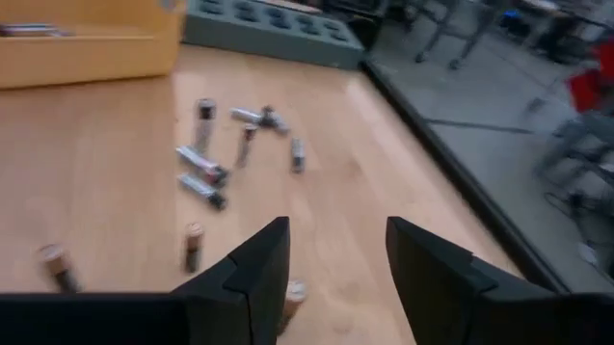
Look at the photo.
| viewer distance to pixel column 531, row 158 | 2.49 m |
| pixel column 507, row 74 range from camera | 4.09 m |
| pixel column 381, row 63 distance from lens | 3.06 m |
